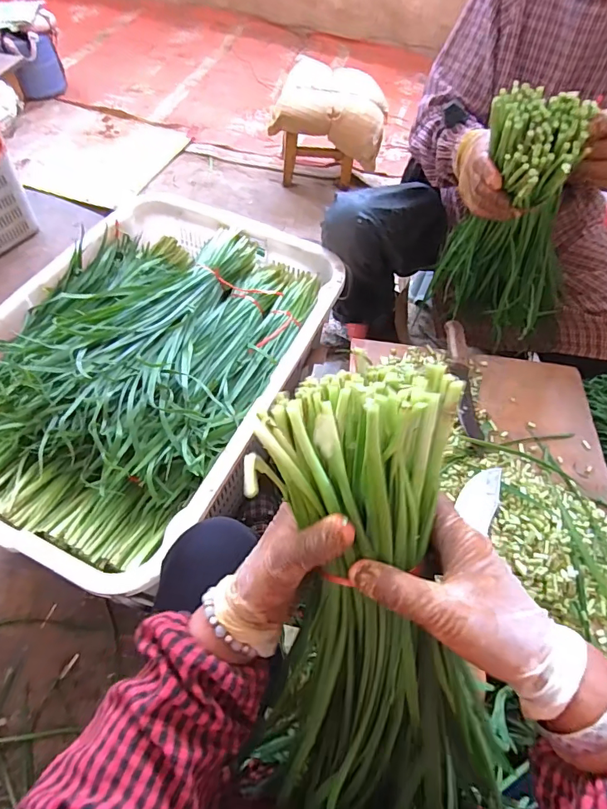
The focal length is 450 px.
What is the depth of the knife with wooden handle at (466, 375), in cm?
75.9
